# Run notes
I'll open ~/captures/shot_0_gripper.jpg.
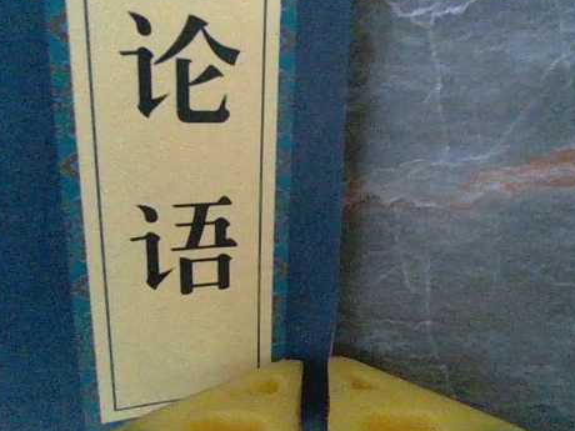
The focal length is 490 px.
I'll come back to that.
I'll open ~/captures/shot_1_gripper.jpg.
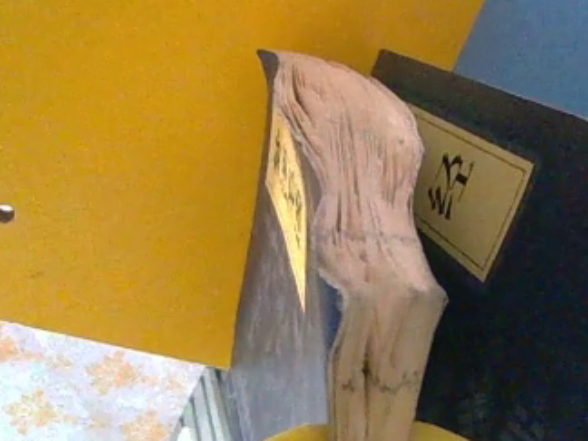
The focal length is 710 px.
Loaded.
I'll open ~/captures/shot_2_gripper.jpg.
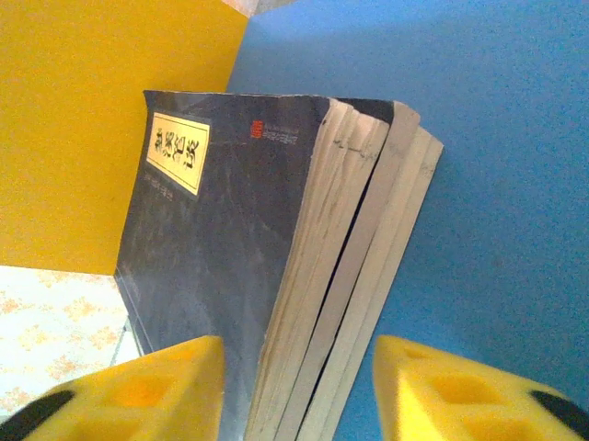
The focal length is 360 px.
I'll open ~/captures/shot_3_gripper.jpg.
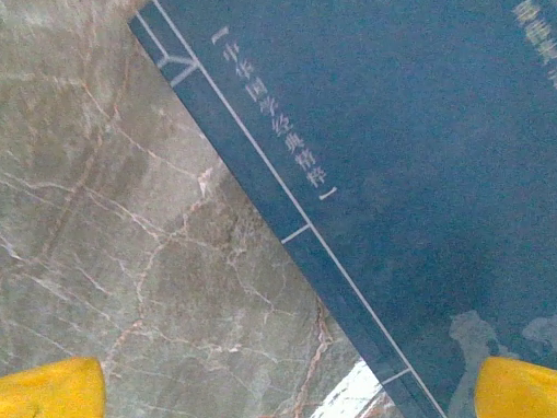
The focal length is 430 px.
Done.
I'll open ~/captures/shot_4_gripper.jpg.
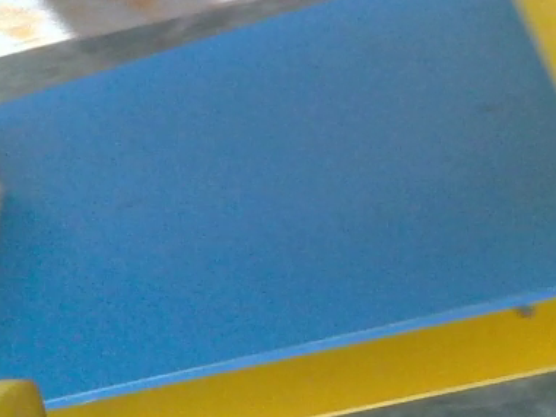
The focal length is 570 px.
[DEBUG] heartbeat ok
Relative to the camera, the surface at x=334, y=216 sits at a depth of 25.6 centimeters.
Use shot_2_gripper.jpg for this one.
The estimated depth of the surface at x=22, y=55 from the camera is 18.8 centimeters.
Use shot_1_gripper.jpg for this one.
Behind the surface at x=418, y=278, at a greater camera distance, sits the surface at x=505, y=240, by 8.1 centimeters.
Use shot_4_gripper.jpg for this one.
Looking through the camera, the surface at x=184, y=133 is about 31.1 centimeters away.
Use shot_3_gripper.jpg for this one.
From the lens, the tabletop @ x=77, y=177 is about 12.4 centimeters away.
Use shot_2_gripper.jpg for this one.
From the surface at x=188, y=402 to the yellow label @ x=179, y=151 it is 13.2 centimeters.
